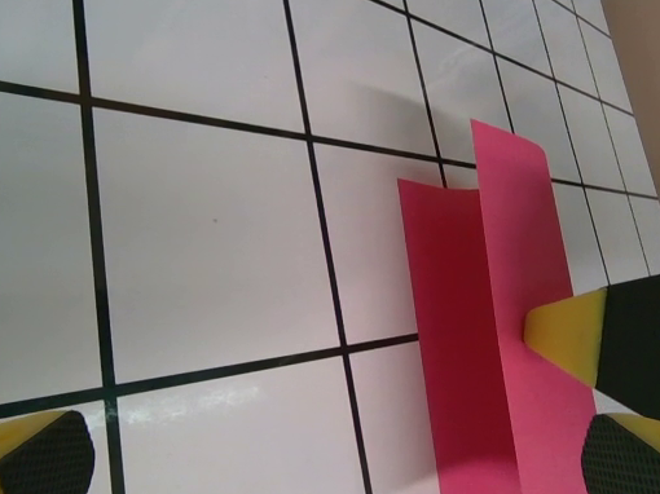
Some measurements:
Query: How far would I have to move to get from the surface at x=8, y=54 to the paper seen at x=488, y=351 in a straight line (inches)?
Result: around 10.3 in
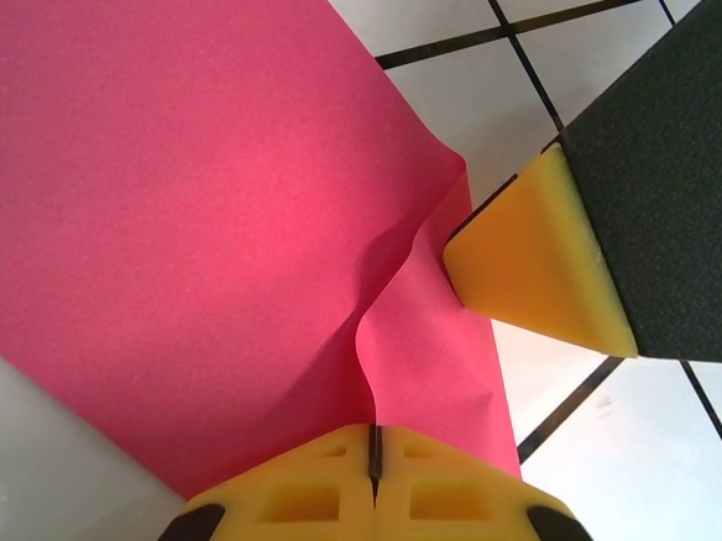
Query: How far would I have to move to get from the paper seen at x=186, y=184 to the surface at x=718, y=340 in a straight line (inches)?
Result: around 3.7 in
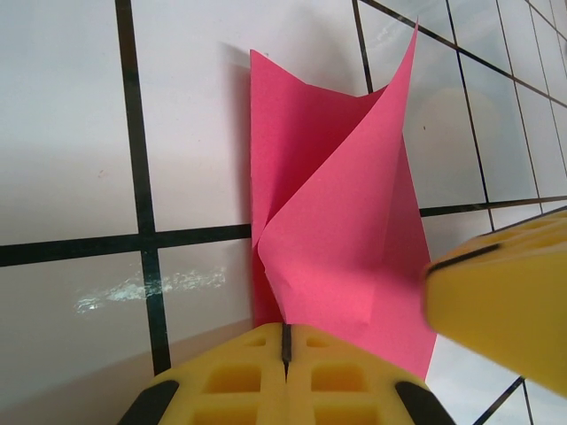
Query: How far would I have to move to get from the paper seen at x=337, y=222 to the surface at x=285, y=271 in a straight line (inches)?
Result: around 0.9 in
